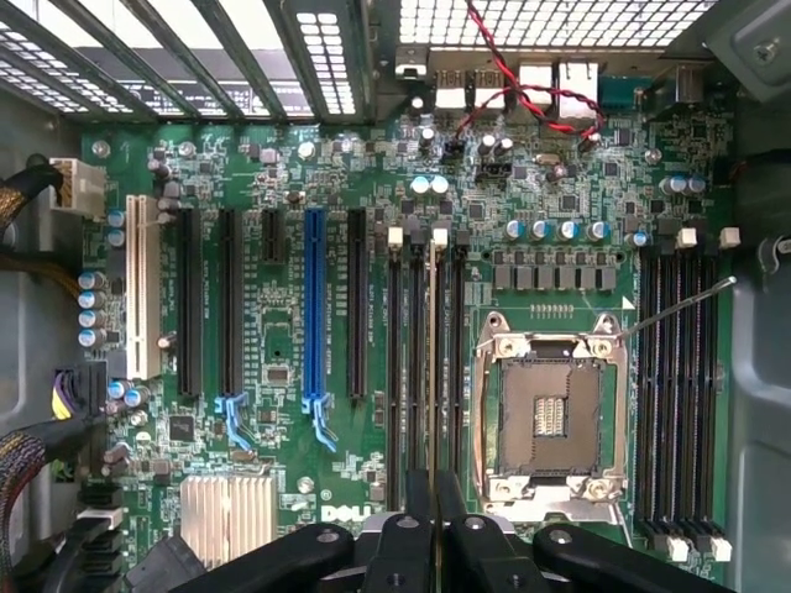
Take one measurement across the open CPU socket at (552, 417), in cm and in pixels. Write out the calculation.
True span ≈ 7.9 cm
Edge pixels: (471, 416), (626, 419)
Span in pixels = sqrt((626 - 471)^2 + (419 - 416)^2) = 155 px
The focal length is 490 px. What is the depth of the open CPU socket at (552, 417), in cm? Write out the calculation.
Distance from the camera = focal length * true span / span in pixels = 490 * 7.9 / 155 = 25.0 cm
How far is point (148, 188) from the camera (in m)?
0.238
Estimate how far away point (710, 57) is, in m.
0.206
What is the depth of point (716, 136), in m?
0.241
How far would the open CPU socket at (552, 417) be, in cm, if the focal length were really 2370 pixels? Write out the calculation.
Distance from the camera = focal length * true span / span in pixels = 2370 * 7.9 / 155 = 120.8 cm
